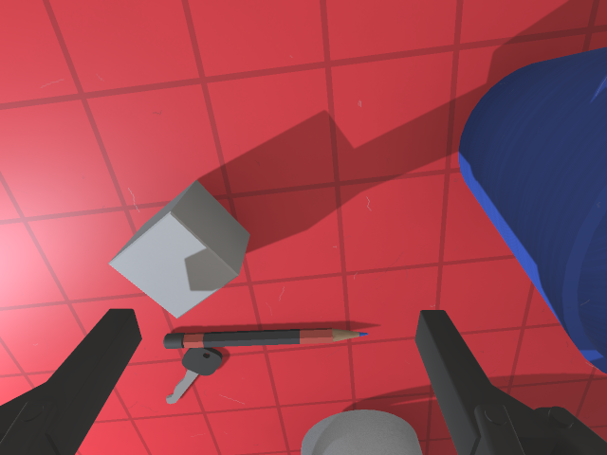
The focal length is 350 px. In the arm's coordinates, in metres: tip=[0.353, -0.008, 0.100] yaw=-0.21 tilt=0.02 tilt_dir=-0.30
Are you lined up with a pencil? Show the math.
Pencil: pixel (257, 337)
Where the gripper would land: (283, 252)
Offset right in the image ≈ -0.015 m
Offset up in the image ≈ -0.047 m
Image right, in the arm's axes = (cos(yaw), sin(yaw)) = (cos(-0.21), sin(-0.21)) = (0.978, -0.208)
Image up, in the arm's axes = (-sin(yaw), cos(yaw)) = (0.208, 0.978)
Move = offset right × image right + offset up × image up = -0.015 × (0.978, -0.208) + (-0.047) × (0.208, 0.978) = (-0.024, -0.043) m
Goal = tip + move = (0.353, -0.008) + (-0.024, -0.043) = (0.329, -0.051) m
Distance to move = √((-0.024)² + (-0.043)²) = 0.049 m
Lined up (within 0.02 m)? 0.049 ≥ 0.02, so no
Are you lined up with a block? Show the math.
Block: pixel (184, 251)
Where the gripper would land: (283, 252)
Offset right in the image ≈ -0.034 m
Offset up in the image ≈ 0.021 m
Image right, in the arm's axes = (cos(yaw), sin(yaw)) = (cos(-0.21), sin(-0.21)) = (0.978, -0.208)
Image up, in the arm's axes = (-sin(yaw), cos(yaw)) = (0.208, 0.978)
Move = offset right × image right + offset up × image up = -0.034 × (0.978, -0.208) + 0.021 × (0.208, 0.978) = (-0.029, 0.028) m
Goal = tip + move = (0.353, -0.008) + (-0.029, 0.028) = (0.324, 0.020) m
Distance to move = √((-0.029)² + 0.028²) = 0.040 m
Lined up (within 0.02 m)? 0.040 ≥ 0.02, so no
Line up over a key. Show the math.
Key: pixel (195, 368)
Where the gripper would land: (283, 252)
Offset right in the image ≈ -0.052 m
Offset up in the image ≈ -0.073 m
Image right, in the arm's axes = (cos(yaw), sin(yaw)) = (cos(-0.21), sin(-0.21)) = (0.978, -0.208)
Image up, in the arm's axes = (-sin(yaw), cos(yaw)) = (0.208, 0.978)
Move = offset right × image right + offset up × image up = -0.052 × (0.978, -0.208) + (-0.073) × (0.208, 0.978) = (-0.066, -0.061) m
Goal = tip + move = (0.353, -0.008) + (-0.066, -0.061) = (0.287, -0.069) m
Distance to move = √((-0.066)² + (-0.061)²) = 0.090 m
Lined up before moving (within 0.02 m)? 0.090 ≥ 0.02, so no
